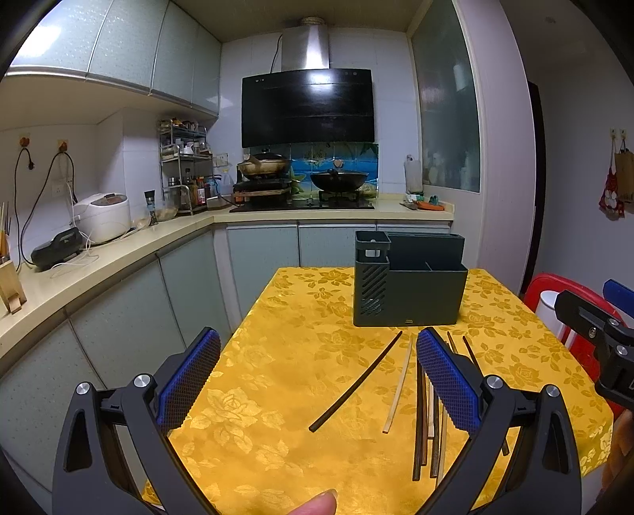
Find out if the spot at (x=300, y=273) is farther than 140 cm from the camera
no
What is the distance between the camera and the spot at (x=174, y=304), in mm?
That's 833 mm.
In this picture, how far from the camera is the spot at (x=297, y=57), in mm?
1204 mm, roughly.
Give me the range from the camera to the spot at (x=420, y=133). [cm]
The depth is 139.3 cm.
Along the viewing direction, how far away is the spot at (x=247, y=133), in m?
The spot at (x=247, y=133) sits about 1.368 m away.
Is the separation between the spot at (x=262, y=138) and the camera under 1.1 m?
no
